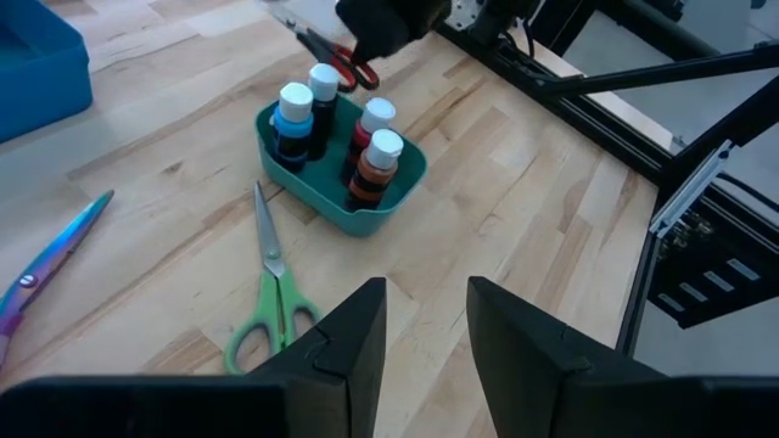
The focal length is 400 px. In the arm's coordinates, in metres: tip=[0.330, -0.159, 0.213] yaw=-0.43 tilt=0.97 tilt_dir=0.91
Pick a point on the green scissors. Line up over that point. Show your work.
Green scissors: at (282, 302)
Spot straight below the gripper: (310, 409)
Gap right in the picture ≈ -0.032 m
Gap up in the picture ≈ 0.079 m
Picture right, in the arm's axes = (cos(yaw), sin(yaw)) = (cos(-0.43), sin(-0.43)) = (0.909, -0.417)
Picture up, in the arm's axes = (-sin(yaw), cos(yaw)) = (0.417, 0.909)
Move = gap right · picture right + gap up · picture up = -0.032 · (0.909, -0.417) + 0.079 · (0.417, 0.909) = (0.004, 0.085) m
Target = tip + move = (0.330, -0.159) + (0.004, 0.085) = (0.334, -0.074) m
Distance to move = √(0.004² + 0.085²) = 0.085 m
Already lined up (within 0.02 m)? 0.085 ≥ 0.02, so no
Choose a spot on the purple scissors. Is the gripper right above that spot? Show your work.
Purple scissors: at (22, 292)
Spot straight below the gripper: (310, 409)
Gap right in the picture ≈ -0.206 m
Gap up in the picture ≈ 0.064 m
Picture right, in the arm's axes = (cos(yaw), sin(yaw)) = (cos(-0.43), sin(-0.43)) = (0.909, -0.417)
Picture up, in the arm's axes = (-sin(yaw), cos(yaw)) = (0.417, 0.909)
Move = gap right · picture right + gap up · picture up = -0.206 · (0.909, -0.417) + 0.064 · (0.417, 0.909) = (-0.161, 0.144) m
Target = tip + move = (0.330, -0.159) + (-0.161, 0.144) = (0.169, -0.015) m
Distance to move = √((-0.161)² + 0.144²) = 0.216 m
Lined up (within 0.02 m)? 0.216 ≥ 0.02, so no
